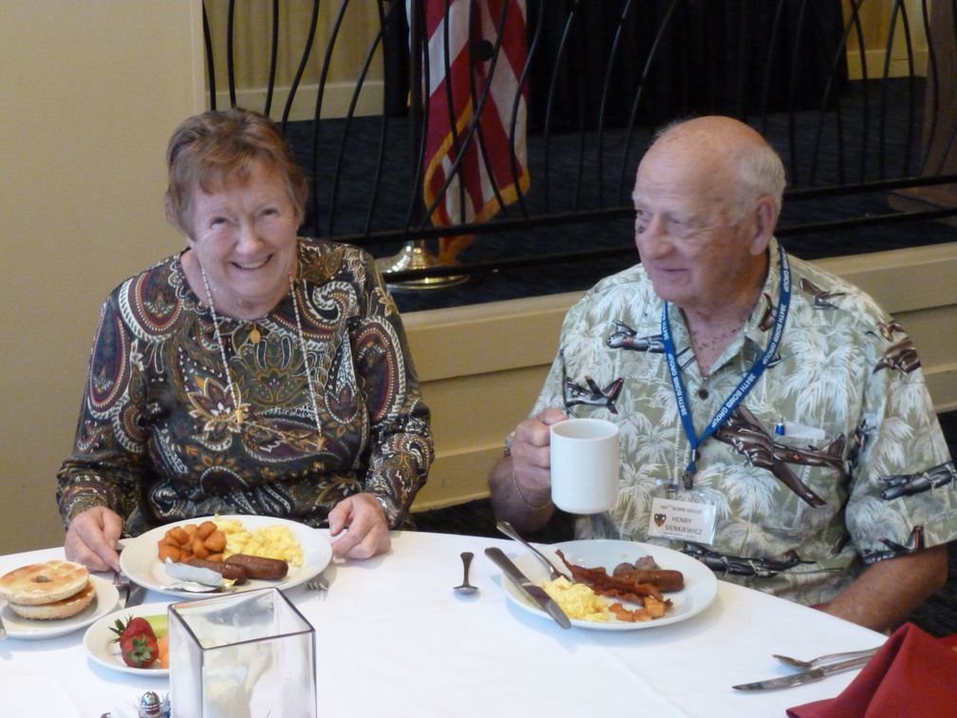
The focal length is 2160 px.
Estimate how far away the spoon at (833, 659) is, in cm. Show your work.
Edges: (772, 657), (879, 649)
True span parallel to the image plane ≈ 12.3 cm
Span in the image = sqrt((879 - 772)^2 + (657 - 649)^2) = 107 px
Depth = focal length * true span / span in the image = 2160 * 12.3 / 107 = 248.3 cm
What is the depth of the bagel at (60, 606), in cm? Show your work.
Edges: (14, 612), (95, 591)
True span parallel to the image plane ≈ 10.1 cm
Span in the image = sqrt((95 - 14)^2 + (612 - 591)^2) = 84 px
Depth = focal length * true span / span in the image = 2160 * 10.1 / 84 = 259.7 cm
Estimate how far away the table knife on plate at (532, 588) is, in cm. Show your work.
Edges: (487, 547), (570, 626)
True span parallel to the image plane ≈ 14.0 cm
Span in the image = sqrt((570 - 487)^2 + (626 - 547)^2) = 115 px
Depth = focal length * true span / span in the image = 2160 * 14.0 / 115 = 263.0 cm
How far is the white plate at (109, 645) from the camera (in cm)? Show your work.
Edges: (84, 634), (166, 634)
True span parallel to the image plane ≈ 9.6 cm
Span in the image = 166 - 84 = 82 px
Depth = focal length * true span / span in the image = 2160 * 9.6 / 82 = 252.9 cm
